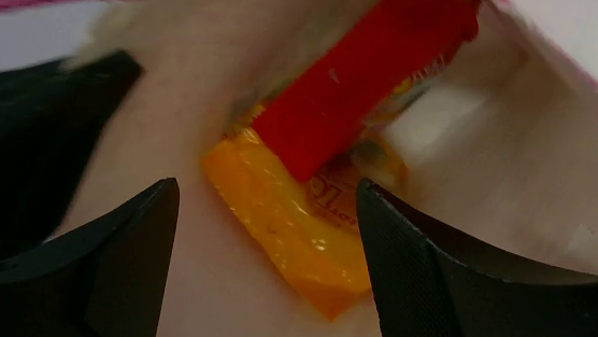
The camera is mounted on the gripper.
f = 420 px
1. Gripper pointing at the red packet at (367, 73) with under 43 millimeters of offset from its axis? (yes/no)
No.
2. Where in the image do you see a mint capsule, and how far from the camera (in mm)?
Mint capsule not visible.
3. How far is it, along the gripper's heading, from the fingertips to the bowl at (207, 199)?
Not in frame.
